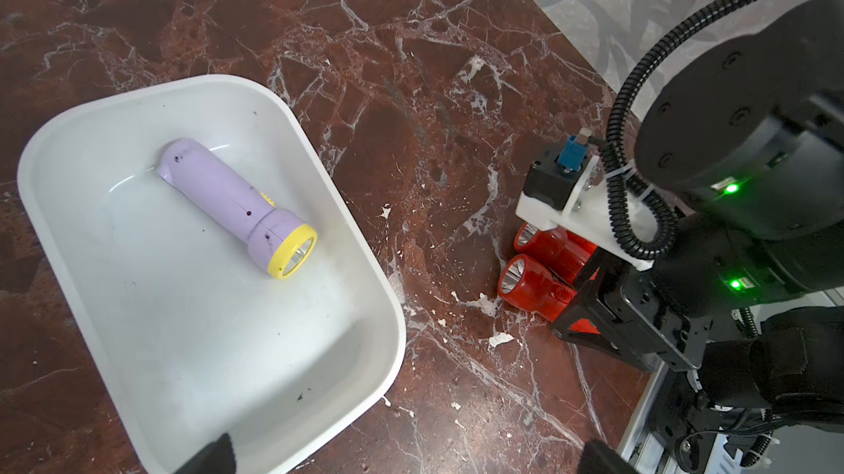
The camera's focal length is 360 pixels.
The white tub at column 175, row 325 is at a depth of 25.9 centimeters.
